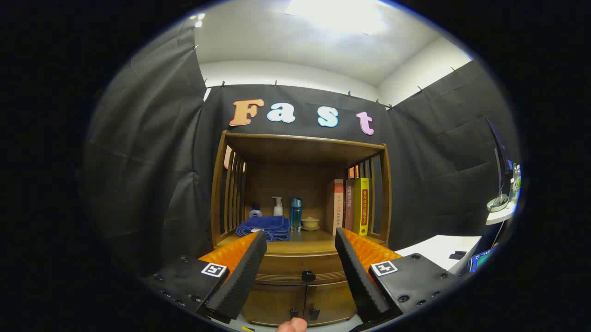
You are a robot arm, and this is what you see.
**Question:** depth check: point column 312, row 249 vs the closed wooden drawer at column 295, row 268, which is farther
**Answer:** Point column 312, row 249.

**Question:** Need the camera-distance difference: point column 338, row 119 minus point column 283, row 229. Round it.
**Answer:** 30 inches.

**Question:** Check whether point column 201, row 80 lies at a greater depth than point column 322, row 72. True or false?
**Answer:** False.

